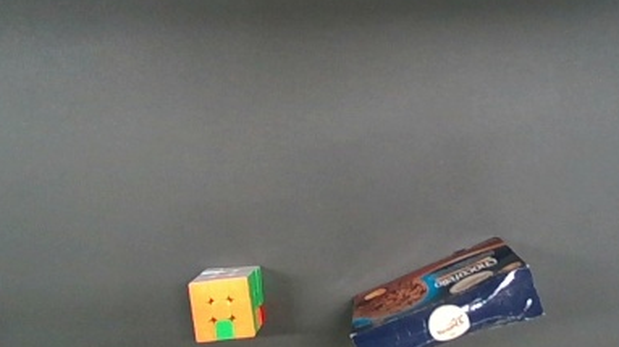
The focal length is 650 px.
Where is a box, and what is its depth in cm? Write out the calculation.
Pixel: (474, 289)
Opposite edges: (353, 339), (530, 271)
Size in pixels = √((530 − 353)² + (339 − 271)²) = 190 px
Actual size ≈ 15.5 cm
Depth = focal length × actual size / size in pixels = 650 × 15.5 / 190 = 53.0 cm
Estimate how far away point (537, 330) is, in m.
0.627
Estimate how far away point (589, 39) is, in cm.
60.9
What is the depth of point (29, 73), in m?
0.625
